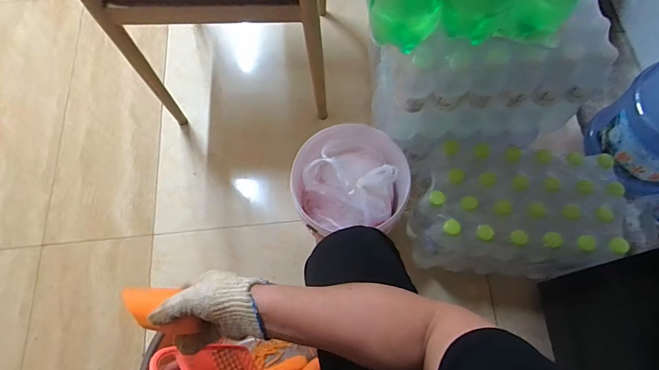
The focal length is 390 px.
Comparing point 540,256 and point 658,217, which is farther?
point 658,217

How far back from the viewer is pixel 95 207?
3.328 feet

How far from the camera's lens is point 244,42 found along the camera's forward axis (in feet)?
3.933

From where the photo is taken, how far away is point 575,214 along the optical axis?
74.0 centimetres

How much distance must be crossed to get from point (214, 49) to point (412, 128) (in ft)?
2.341

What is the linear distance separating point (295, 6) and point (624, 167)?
0.835m

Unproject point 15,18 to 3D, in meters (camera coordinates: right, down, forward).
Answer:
(-0.936, -0.496, 1.244)

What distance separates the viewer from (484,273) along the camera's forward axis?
0.908 meters

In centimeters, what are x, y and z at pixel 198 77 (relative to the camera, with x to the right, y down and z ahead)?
(-37.6, -30.9, 116.3)

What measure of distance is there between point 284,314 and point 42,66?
1185 mm

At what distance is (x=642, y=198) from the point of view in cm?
90.9

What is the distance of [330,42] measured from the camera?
1.286 m

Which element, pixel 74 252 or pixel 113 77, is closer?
pixel 74 252

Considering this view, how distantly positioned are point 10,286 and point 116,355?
0.304 meters

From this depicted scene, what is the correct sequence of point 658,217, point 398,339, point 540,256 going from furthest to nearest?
point 658,217 → point 540,256 → point 398,339

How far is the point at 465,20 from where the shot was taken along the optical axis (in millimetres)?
587

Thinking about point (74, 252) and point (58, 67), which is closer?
point (74, 252)

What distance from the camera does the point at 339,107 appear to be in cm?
136.8

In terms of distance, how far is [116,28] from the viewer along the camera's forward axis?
2.589 ft

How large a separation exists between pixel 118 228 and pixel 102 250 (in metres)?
0.062

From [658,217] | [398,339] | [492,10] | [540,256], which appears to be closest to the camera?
[398,339]

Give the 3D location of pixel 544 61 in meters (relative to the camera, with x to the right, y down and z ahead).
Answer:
(0.356, -0.204, 0.627)

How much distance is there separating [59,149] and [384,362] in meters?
1.059
